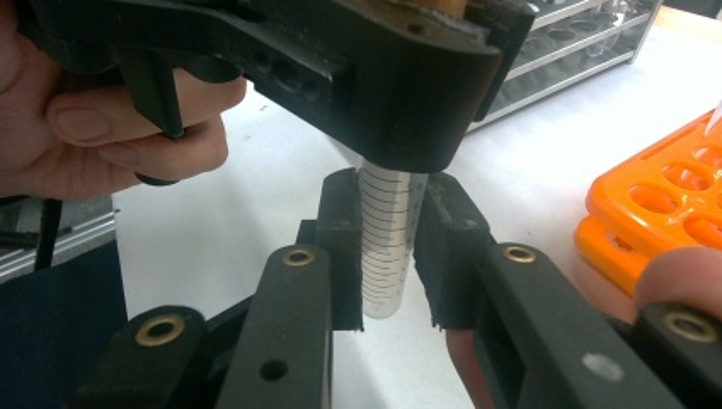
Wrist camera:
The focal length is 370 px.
I need to know which of pixel (409, 392) and pixel (399, 201) is farther from the camera. pixel (409, 392)
Pixel (707, 213) is how far from the camera? Use centimetres. No need to be exact. Leave out the unit. 15
depth from camera for pixel (263, 164)
Use centimetres. No need to be exact. Leave out the unit. 27
In terms of distance from the camera, does pixel (416, 285) exceed pixel (506, 264)? Yep.
